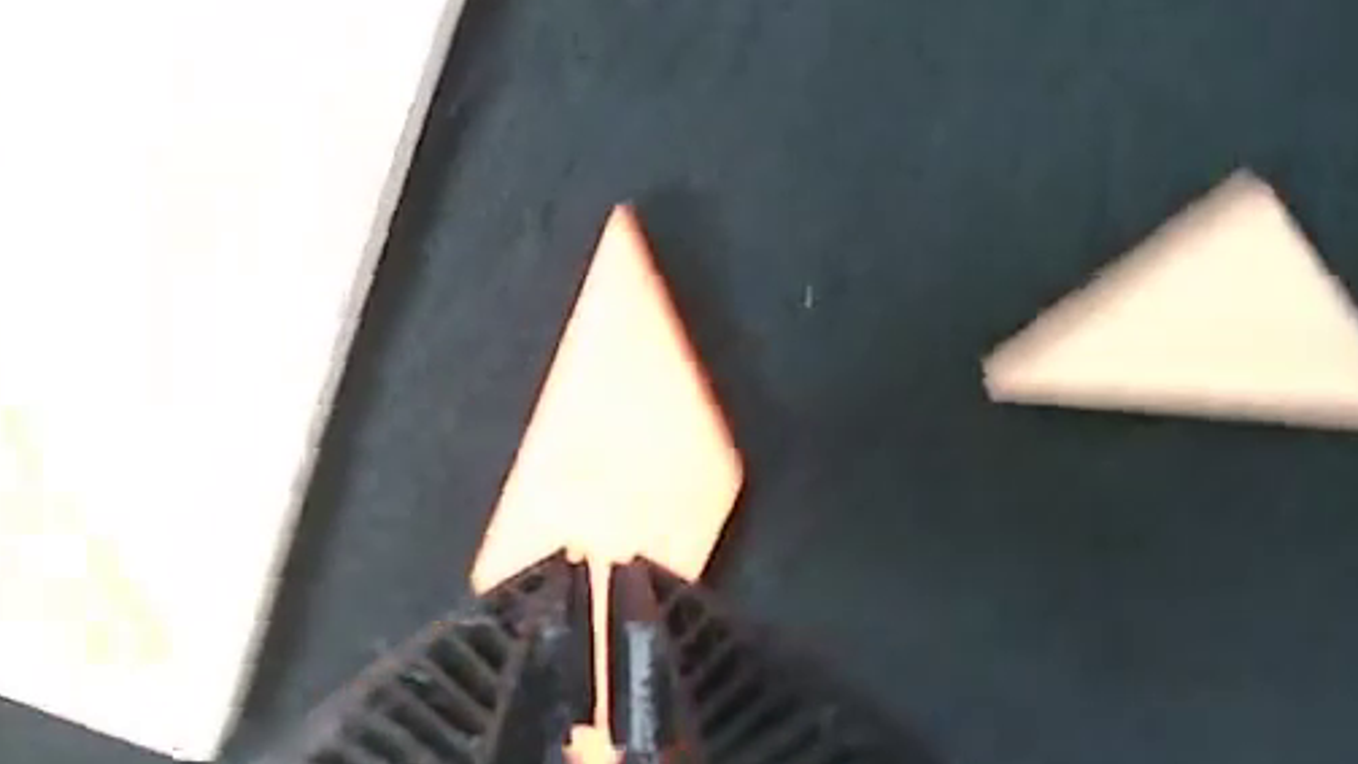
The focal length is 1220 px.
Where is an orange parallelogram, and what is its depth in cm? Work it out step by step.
Position in the image: (627, 468)
Opposite edges: (513, 462), (716, 542)
Apparent span = sqrt((716 - 513)**2 + (542 - 462)**2) = 218 px
Actual span ~ 2.7 cm
Distance = focal length * actual span / apparent span = 1220 * 2.7 / 218 = 15.1 cm
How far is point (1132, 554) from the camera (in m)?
0.15
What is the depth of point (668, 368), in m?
0.15
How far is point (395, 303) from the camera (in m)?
0.14
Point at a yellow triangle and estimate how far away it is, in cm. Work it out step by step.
Position in the image: (1221, 319)
Opposite edges: (1200, 415), (1219, 186)
Apparent span = sqrt((1219 - 1200)**2 + (415 - 186)**2) = 230 px
Actual span ~ 2.7 cm
Distance = focal length * actual span / apparent span = 1220 * 2.7 / 230 = 14.3 cm
